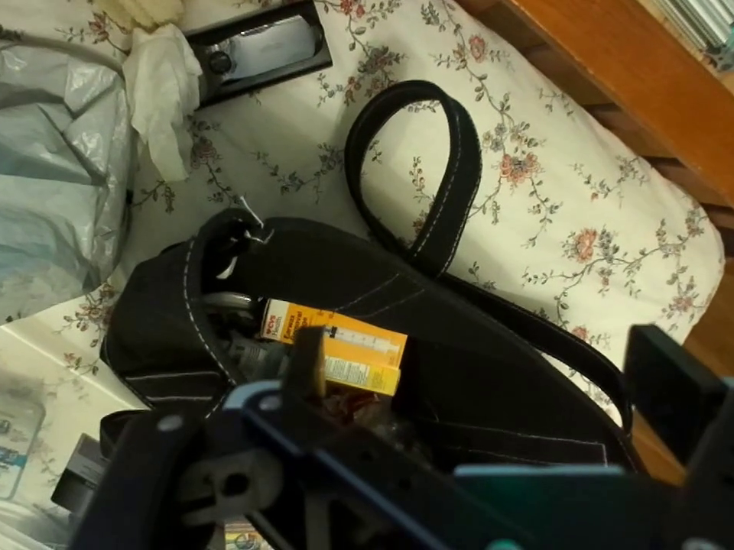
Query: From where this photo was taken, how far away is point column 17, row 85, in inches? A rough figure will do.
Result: 18
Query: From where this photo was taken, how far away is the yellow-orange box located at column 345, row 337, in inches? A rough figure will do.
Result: 20
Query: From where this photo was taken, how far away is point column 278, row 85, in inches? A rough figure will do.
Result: 21
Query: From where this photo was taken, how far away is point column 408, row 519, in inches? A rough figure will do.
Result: 3
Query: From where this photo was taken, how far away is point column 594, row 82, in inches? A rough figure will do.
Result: 19
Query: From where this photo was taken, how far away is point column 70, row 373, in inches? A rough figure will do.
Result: 22
